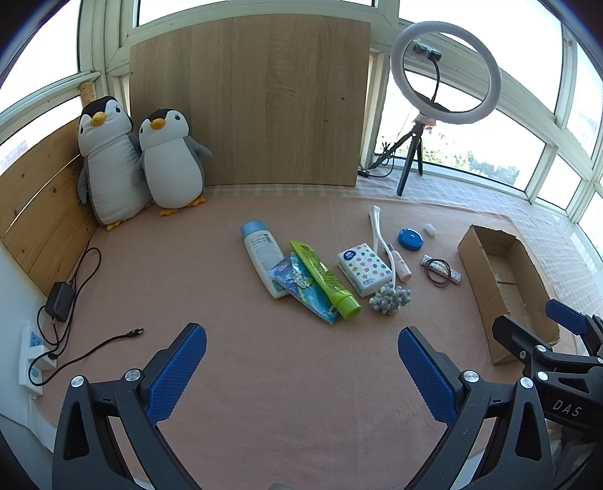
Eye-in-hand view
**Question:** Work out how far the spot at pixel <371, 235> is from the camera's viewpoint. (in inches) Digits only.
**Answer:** 16.4

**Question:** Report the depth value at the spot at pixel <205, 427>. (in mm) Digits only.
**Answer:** 192

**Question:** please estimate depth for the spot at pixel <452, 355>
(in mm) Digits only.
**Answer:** 260

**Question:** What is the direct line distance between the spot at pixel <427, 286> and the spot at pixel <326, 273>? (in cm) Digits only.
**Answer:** 17.7

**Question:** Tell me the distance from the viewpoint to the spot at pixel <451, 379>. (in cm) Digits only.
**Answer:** 6.2

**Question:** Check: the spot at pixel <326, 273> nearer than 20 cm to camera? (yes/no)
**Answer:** no

